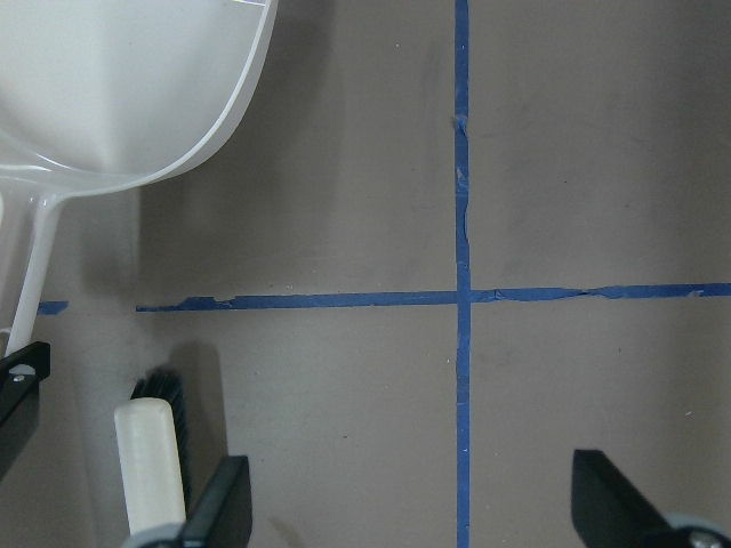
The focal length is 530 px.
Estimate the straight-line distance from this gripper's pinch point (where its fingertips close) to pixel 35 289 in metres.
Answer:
0.25

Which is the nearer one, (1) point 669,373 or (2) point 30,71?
(2) point 30,71

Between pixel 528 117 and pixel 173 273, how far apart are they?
29.0cm

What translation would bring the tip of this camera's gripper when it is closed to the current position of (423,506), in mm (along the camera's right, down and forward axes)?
(33, 129, 267)

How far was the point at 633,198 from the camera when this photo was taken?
399 mm

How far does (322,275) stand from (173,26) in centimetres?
20.8

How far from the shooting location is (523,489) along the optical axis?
42.6 cm

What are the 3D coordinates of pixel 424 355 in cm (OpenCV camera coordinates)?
(4.4, 6.3, 41.2)

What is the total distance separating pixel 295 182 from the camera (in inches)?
15.55

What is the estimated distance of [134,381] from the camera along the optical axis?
1.354 feet

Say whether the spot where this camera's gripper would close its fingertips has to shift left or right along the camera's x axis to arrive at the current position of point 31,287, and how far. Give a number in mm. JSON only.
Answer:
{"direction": "left", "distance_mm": 204}

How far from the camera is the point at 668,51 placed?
386mm

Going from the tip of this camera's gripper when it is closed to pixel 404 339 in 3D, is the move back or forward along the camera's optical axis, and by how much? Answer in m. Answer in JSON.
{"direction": "forward", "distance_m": 0.250}

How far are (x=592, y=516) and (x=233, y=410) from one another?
1.081 ft

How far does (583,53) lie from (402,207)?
0.563 feet

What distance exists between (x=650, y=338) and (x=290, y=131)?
31.7cm

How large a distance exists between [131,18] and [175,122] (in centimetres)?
7.7

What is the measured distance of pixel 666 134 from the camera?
393 mm

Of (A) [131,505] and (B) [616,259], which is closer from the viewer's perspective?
(A) [131,505]

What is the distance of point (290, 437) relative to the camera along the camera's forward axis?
16.50 inches

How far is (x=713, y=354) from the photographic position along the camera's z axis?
414 mm

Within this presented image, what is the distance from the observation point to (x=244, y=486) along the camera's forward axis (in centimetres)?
14.0

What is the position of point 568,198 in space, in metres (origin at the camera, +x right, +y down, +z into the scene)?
(0.150, -0.057, 0.398)

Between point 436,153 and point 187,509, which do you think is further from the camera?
point 187,509

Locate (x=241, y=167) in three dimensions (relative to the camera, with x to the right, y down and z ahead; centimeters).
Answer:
(-9.3, -7.9, 39.3)
